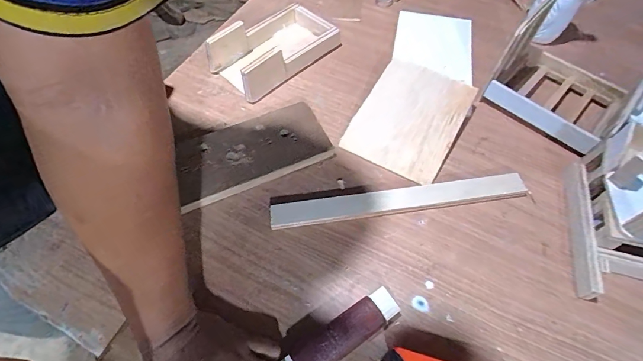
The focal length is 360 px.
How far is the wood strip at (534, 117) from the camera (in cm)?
50.4
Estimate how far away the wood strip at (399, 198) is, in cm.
45.9
